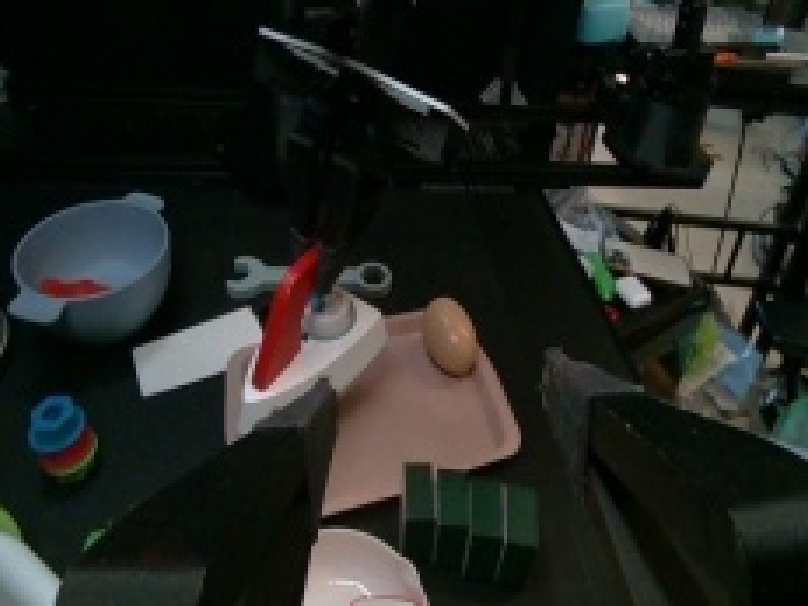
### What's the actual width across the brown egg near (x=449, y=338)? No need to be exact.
Edge to edge, the brown egg near (x=449, y=338) spans 4 cm.

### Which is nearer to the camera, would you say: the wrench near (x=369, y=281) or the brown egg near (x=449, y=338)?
Comparing how far the wrench near (x=369, y=281) and the brown egg near (x=449, y=338) are from the camera, the nearer is the brown egg.

